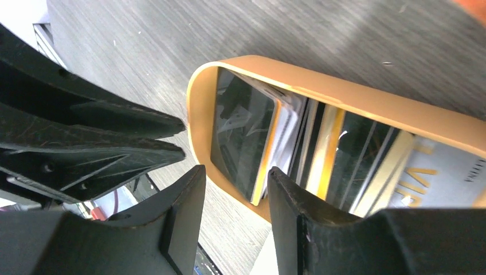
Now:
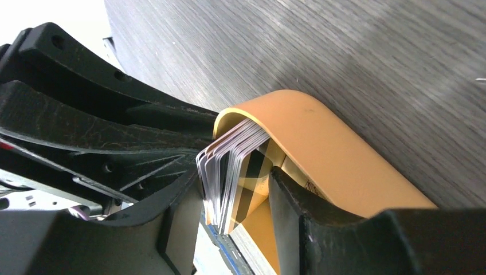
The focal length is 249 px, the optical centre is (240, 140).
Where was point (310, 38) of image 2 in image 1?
[278, 33]
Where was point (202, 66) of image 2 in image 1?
[171, 55]
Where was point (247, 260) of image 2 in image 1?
[203, 245]
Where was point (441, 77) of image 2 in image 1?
[366, 62]
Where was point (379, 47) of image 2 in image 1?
[328, 41]
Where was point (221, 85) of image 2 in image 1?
[191, 73]
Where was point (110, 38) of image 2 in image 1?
[43, 24]
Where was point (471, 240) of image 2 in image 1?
on the gripper
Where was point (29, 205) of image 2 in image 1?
out of view
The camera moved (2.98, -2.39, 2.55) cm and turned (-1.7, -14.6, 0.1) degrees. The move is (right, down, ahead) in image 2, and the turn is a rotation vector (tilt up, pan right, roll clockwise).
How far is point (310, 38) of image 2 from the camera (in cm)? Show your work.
In image 1: (278, 33)
Lens distortion: small
Corrected for the turn = (278, 33) rotated by (1.7, 14.6, -0.1) degrees = (348, 15)
Disparity in x = 348 - 310 = 38 px
Pixels from centre = 348 - 240 = 108 px
Depth = (focal length * move right - pixels from centre * move ahead) / disparity = (249 * 2.98 - 108 * 2.55) / 38 = (742.02 - 275.4) / 38 = 466.62 / 38 = 12.3 cm
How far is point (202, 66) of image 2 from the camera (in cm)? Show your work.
In image 1: (171, 55)
Lens distortion: small
Corrected for the turn = (171, 55) rotated by (1.7, 14.6, -0.1) degrees = (236, 50)
Disparity in x = 236 - 202 = 34 px
Pixels from centre = 236 - 240 = -4 px
Depth = (focal length * move right - pixels from centre * move ahead) / disparity = (249 * 2.98 - (-4) * 2.55) / 34 = (742.02 - (-10.2)) / 34 = 752.22 / 34 = 22.1 cm
